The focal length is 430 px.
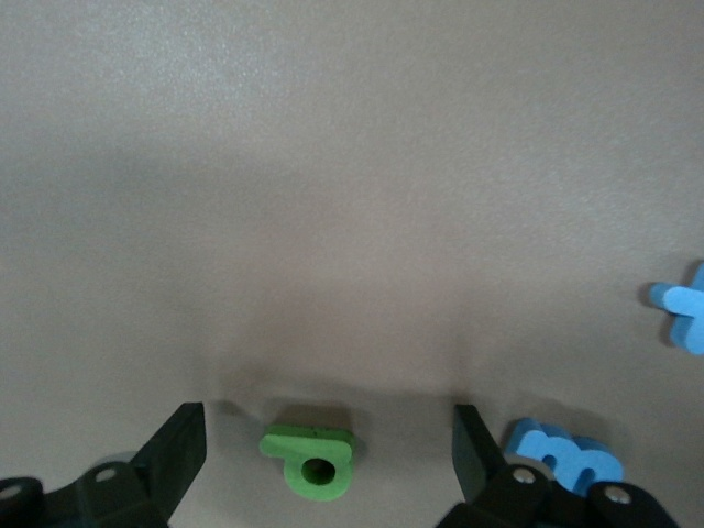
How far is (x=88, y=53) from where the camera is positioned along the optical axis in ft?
0.447

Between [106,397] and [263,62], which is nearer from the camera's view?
[263,62]

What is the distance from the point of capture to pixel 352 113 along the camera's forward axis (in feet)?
0.440

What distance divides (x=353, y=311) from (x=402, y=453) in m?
0.055

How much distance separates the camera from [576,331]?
14.1 centimetres

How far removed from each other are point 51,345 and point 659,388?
214mm

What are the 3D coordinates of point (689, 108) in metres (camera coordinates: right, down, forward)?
(0.101, -0.049, 0.128)

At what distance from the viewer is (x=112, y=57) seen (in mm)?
136

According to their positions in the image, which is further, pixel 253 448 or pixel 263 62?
pixel 253 448

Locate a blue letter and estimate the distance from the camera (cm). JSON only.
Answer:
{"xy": [564, 455], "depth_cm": 14.1}

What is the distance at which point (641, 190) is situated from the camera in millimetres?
133

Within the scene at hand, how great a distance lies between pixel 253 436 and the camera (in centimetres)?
15.4

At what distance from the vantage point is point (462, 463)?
0.135 metres

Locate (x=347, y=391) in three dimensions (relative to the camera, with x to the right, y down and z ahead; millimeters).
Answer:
(-3, 43, 149)

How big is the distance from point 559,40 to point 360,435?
143 millimetres

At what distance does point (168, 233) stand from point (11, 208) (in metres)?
0.056

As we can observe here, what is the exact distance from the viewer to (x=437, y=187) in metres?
0.136
